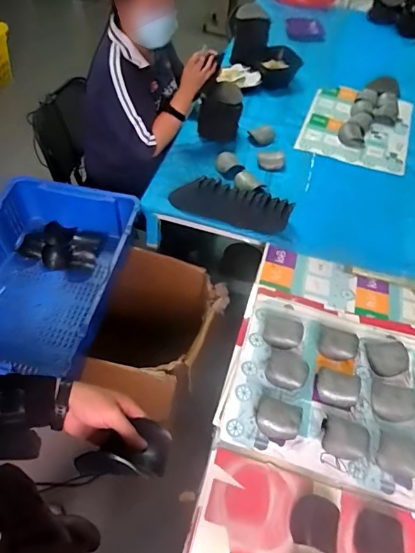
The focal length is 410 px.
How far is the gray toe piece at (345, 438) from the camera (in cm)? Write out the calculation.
Edges: (321, 440), (370, 440)
Real span ~ 10.1 cm
Span in the image = 370 - 321 = 49 px
Distance = focal length * real span / span in the image = 410 * 10.1 / 49 = 84.5 cm
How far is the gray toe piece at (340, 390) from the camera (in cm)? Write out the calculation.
Edges: (315, 383), (359, 394)
Real span ~ 10.2 cm
Span in the image = sqrt((359 - 315)**2 + (394 - 383)**2) = 45 px
Distance = focal length * real span / span in the image = 410 * 10.2 / 45 = 92.9 cm
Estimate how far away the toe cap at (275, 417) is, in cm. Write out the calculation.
Edges: (255, 411), (299, 429)
Real span ~ 10.2 cm
Span in the image = sqrt((299 - 255)**2 + (429 - 411)**2) = 48 px
Distance = focal length * real span / span in the image = 410 * 10.2 / 48 = 87.1 cm
